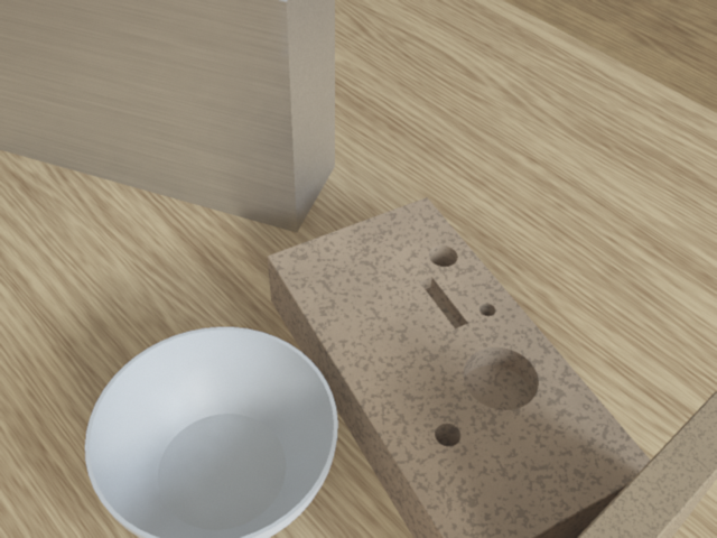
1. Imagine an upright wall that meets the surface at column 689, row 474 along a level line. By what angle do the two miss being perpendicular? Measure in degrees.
0
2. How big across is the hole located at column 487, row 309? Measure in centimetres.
0.9
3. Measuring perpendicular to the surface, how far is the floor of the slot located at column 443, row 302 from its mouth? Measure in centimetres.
1.0
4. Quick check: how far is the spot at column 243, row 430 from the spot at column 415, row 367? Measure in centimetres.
10.2
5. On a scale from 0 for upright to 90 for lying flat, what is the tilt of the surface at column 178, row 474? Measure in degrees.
90
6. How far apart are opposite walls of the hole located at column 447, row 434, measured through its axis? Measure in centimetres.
1.3
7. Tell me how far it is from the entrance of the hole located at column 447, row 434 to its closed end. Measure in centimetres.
1.8
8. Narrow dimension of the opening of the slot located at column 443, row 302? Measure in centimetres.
0.9
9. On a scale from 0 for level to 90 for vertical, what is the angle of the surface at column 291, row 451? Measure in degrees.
44
